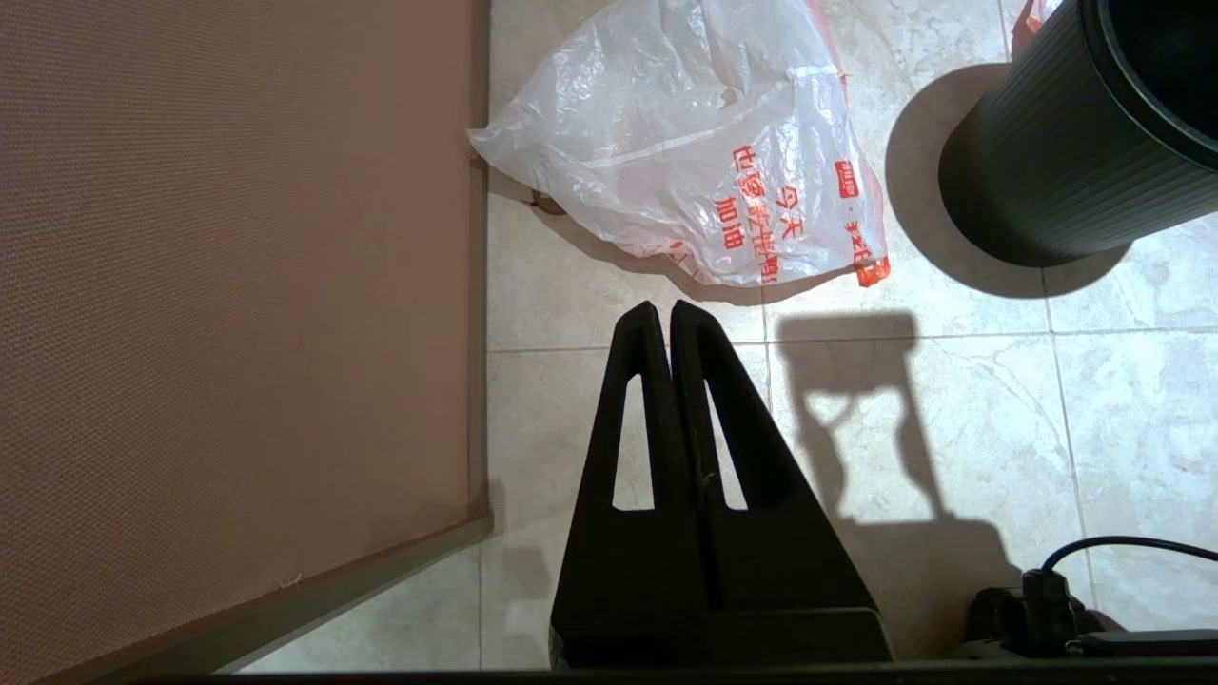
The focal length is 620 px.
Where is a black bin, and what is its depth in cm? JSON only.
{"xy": [1080, 153], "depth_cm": 47.6}
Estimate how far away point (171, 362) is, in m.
0.266
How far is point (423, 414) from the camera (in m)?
0.507
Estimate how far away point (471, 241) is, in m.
0.649
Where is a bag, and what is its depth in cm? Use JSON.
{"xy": [674, 125], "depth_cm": 65.3}
